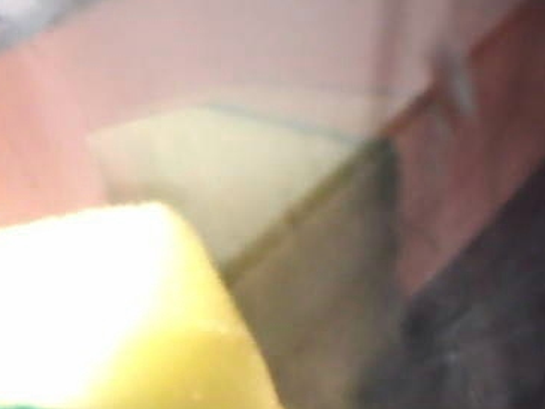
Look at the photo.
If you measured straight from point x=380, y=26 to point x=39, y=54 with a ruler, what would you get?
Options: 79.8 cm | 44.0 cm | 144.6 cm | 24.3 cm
24.3 cm
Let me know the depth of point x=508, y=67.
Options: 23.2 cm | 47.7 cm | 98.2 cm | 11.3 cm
47.7 cm
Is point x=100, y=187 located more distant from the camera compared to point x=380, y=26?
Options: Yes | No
No
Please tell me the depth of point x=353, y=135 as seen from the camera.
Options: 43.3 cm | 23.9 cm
43.3 cm
